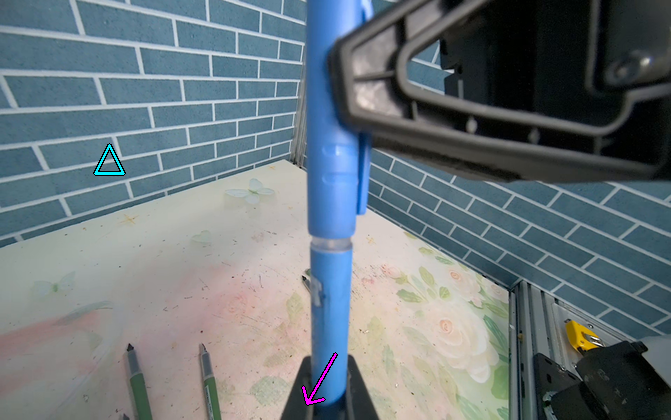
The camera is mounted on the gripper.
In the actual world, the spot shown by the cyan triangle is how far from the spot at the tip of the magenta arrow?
51 centimetres
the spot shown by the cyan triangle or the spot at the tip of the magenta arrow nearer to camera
the spot at the tip of the magenta arrow
